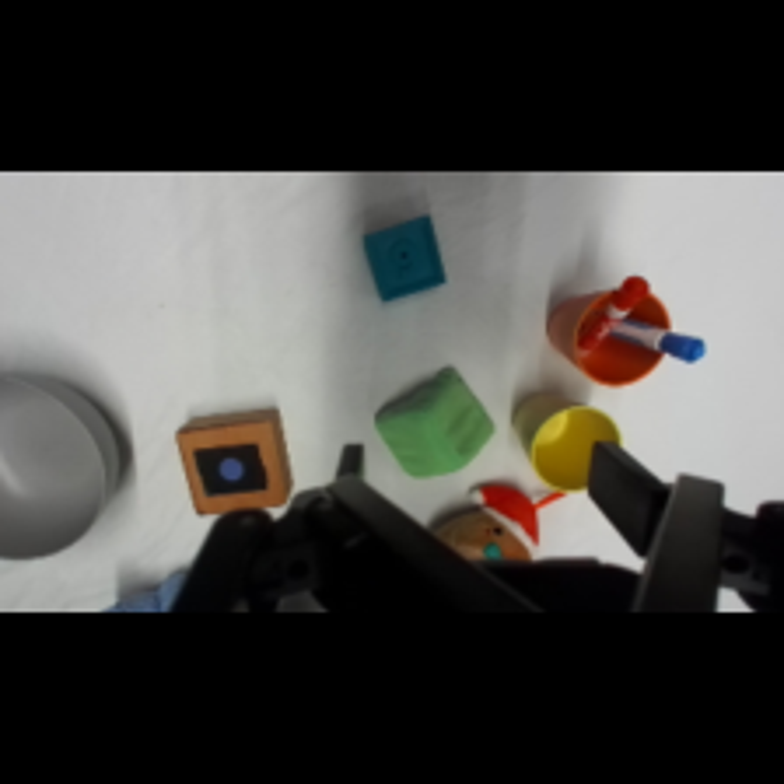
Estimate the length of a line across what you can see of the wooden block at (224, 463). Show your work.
Actual size ≈ 9.3 cm
Opposite edges: (186, 469), (286, 455)
Size in pixels = √((286 - 186)² + (469 - 455)²) = 101 px
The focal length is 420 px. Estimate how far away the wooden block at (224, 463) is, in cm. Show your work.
Distance from the camera = focal length · actual size / size in pixels = 420 · 9.3 / 101 = 38.7 cm
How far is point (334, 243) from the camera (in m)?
0.390
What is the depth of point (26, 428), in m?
0.417
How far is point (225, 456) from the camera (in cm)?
39.7
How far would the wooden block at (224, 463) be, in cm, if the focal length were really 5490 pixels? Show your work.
Distance from the camera = focal length · actual size / size in pixels = 5490 · 9.3 / 101 = 505.5 cm
